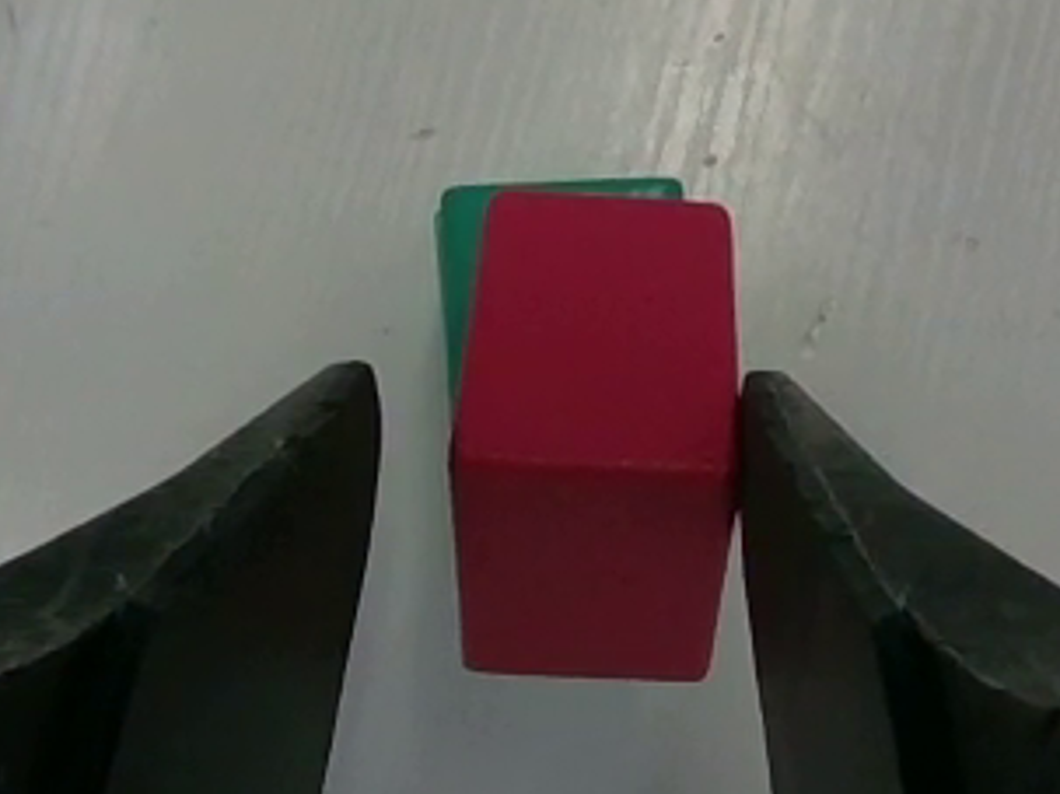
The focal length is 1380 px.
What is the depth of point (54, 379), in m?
0.241
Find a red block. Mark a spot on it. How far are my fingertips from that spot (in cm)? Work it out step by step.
Where the fingertips would meet: pixel (550, 401), depth: about 14.9 cm
Red block: pixel (592, 452), depth: about 13.8 cm
Ahead = object depth - fingertip depth = 13.8 - 14.9 = -1.1 cm
Right of the fingertips: about 0.5 cm
Down from the fingertips: about 0.4 cm
Distance = sqrt(ahead^2 + right^2 + down^2) = sqrt((-1.1)^2 + 0.5^2 + 0.4^2) = 1.3 cm
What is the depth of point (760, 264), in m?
0.242
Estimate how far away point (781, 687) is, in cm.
11.1
